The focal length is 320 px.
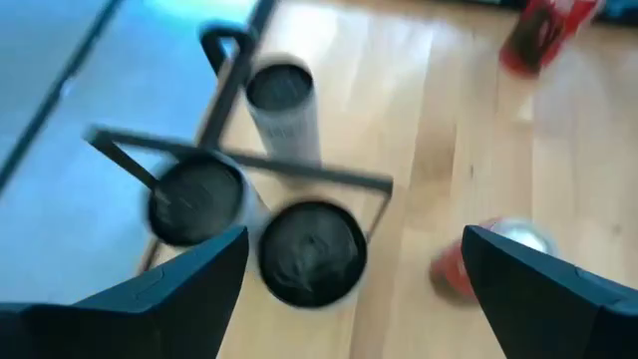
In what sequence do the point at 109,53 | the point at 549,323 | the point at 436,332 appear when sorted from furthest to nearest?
the point at 109,53
the point at 436,332
the point at 549,323

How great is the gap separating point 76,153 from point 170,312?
1.663 m

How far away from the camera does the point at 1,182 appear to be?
4.344ft

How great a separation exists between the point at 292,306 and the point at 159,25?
1.904 meters

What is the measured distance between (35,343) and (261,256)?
0.398 feet

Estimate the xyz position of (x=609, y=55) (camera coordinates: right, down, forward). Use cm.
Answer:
(39.7, -17.6, 44.1)

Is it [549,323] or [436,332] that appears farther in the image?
[436,332]

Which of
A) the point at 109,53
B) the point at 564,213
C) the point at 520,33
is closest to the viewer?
the point at 564,213

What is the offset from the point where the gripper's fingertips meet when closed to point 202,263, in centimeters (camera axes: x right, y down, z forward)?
(-3.8, 0.0, -3.3)

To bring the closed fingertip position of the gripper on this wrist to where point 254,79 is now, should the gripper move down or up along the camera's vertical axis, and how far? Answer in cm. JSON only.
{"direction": "up", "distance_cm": 10.0}

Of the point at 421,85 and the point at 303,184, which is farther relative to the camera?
the point at 421,85

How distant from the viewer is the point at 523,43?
39.4 centimetres

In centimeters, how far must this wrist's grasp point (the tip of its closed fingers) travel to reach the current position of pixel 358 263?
5.0

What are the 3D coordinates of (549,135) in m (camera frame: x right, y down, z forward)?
(0.285, -0.060, 0.399)

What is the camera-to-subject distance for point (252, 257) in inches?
6.36

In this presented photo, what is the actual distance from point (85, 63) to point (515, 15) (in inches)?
72.18

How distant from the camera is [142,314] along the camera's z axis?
5.5 centimetres

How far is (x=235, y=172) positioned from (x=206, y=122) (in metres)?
0.261

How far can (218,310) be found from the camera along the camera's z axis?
0.084 metres

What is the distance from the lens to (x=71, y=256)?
1.201 m

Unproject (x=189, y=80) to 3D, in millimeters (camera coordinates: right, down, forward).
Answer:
(-613, -477, 1492)

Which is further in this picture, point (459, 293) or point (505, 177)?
point (505, 177)

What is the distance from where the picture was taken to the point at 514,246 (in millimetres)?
86

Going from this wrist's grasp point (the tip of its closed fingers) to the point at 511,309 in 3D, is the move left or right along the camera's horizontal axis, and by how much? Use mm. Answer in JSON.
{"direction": "right", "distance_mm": 38}

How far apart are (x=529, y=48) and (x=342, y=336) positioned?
0.399 m

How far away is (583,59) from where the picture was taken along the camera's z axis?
44.0 cm

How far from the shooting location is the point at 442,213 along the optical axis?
14.46 inches
